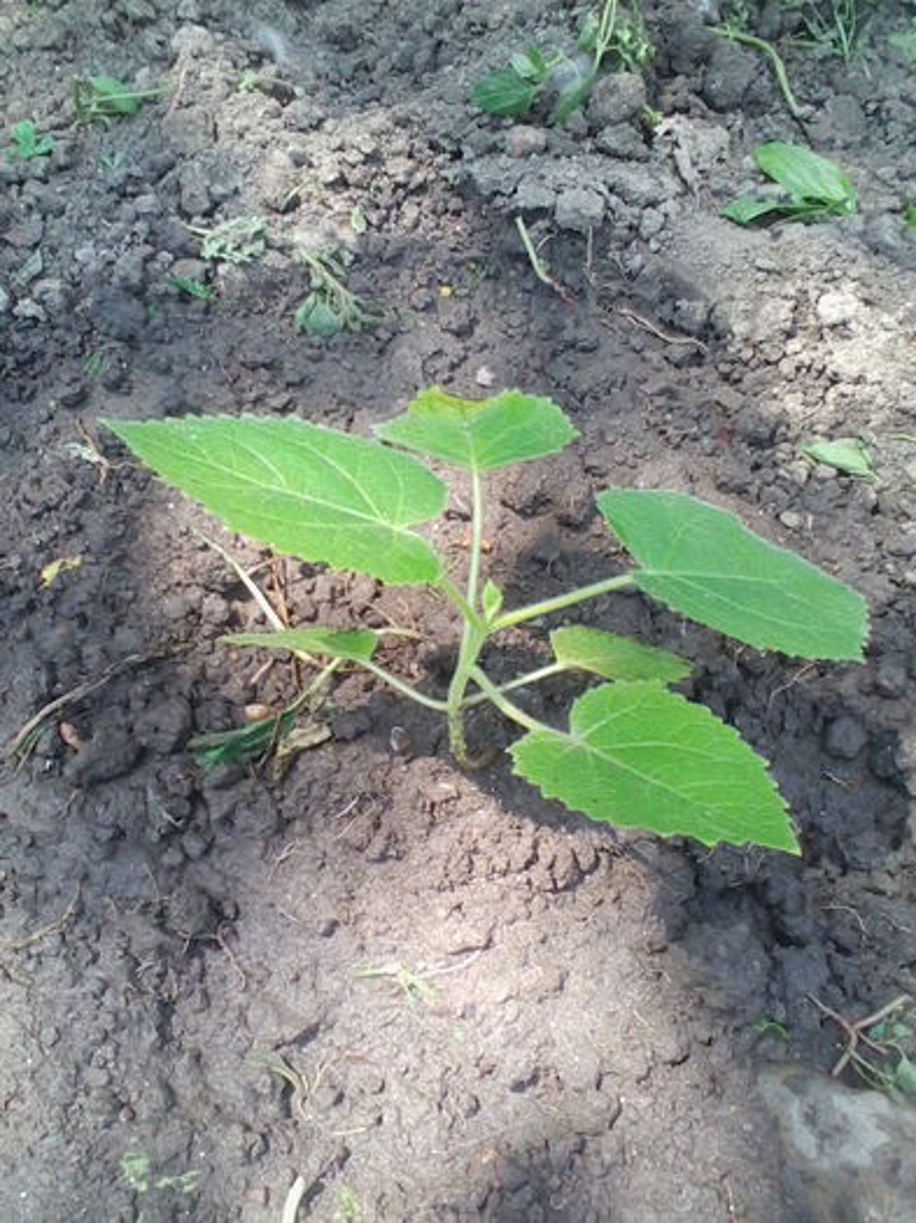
Question: length the leaf stem at column 562, row 602 please
(a) 4.4 cm
(b) 9.3 cm
(c) 2.1 cm
(d) 1.0 cm
Answer: a

Question: How wide does the leaf stem at column 562, row 602 measure?
Answer: 0.4 cm

Question: Straight-line distance, the green sprout at column 632, row 695 to the green leaf at column 301, row 490?
(a) 24.5 cm
(b) 5.1 cm
(c) 11.1 cm
Answer: c

